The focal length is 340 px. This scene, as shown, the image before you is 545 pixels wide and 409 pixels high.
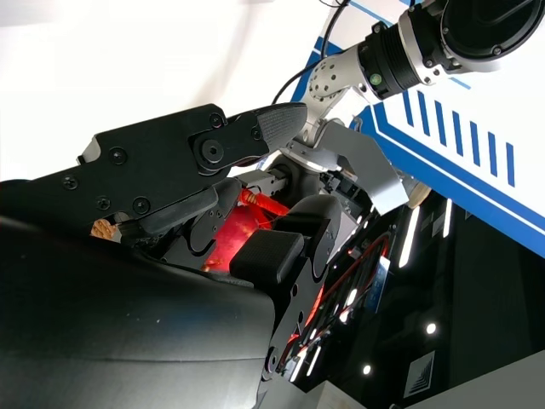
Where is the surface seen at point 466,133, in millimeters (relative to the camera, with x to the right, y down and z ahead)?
(625, -240, 1089)

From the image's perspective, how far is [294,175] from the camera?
373mm

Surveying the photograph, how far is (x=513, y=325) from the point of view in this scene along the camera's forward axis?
9.513 feet

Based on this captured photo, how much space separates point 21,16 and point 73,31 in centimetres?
3.2

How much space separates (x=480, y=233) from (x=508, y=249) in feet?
1.465

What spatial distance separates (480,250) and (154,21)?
425.1cm

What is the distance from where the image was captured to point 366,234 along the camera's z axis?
5.826 m

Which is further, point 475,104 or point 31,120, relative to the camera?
point 475,104

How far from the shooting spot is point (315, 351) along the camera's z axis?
16.205ft

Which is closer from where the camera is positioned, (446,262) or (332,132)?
(332,132)

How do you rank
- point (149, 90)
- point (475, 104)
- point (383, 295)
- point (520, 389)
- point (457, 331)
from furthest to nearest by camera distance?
point (383, 295), point (457, 331), point (520, 389), point (475, 104), point (149, 90)

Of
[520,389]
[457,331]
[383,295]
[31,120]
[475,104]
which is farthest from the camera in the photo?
[383,295]

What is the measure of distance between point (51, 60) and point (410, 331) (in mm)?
4290

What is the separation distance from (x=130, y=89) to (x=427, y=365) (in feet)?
12.851

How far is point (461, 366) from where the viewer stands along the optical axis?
120.93 inches

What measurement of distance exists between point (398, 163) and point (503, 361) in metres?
2.574

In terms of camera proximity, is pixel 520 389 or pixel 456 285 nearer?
pixel 520 389

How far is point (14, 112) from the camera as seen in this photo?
0.203 metres

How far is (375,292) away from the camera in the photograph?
459.2cm

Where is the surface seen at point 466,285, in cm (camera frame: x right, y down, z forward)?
(206.1, 84.1, 358.6)

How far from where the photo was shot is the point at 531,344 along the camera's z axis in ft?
8.828

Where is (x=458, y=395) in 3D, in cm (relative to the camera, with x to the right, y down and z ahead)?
(146.8, 151.0, 265.2)

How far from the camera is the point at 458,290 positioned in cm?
362.2
